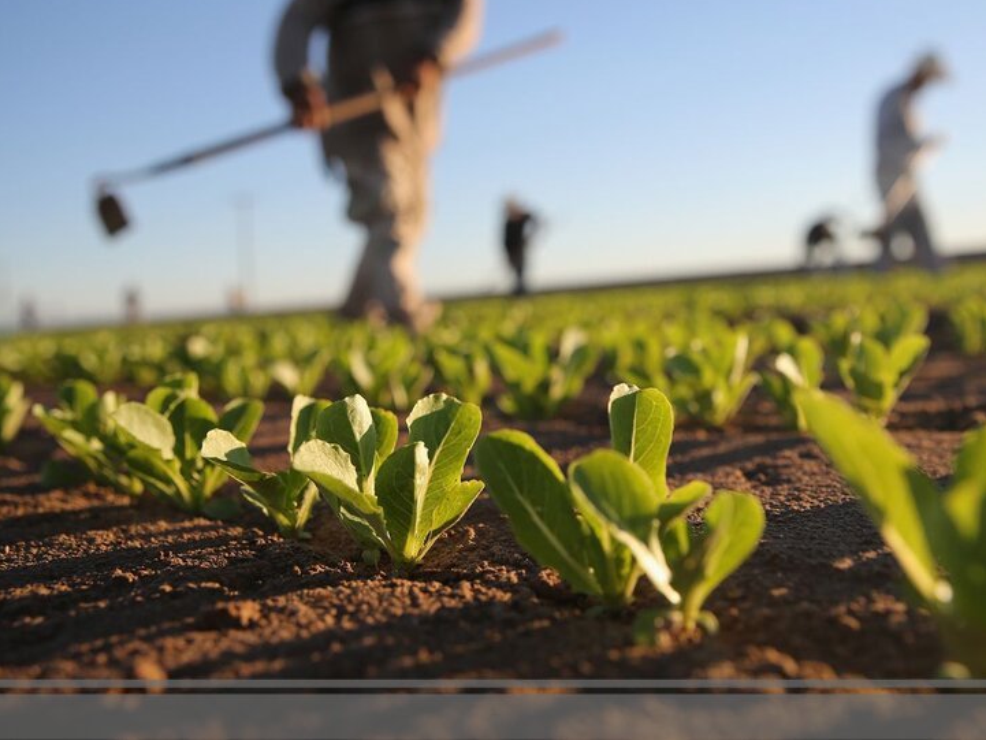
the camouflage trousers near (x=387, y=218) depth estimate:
311.9 centimeters
